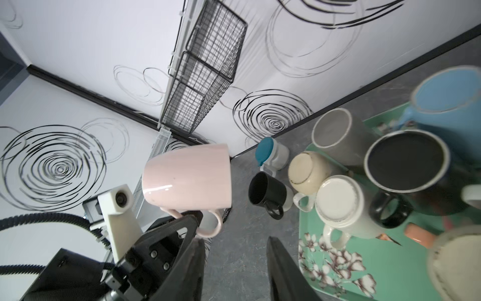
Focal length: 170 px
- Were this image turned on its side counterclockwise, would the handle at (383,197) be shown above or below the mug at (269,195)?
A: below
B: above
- B: above
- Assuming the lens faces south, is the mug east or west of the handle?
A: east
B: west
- A: east
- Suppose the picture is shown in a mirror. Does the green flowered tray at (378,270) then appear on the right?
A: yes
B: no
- B: no
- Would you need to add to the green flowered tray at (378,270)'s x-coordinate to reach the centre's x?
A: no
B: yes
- A: no
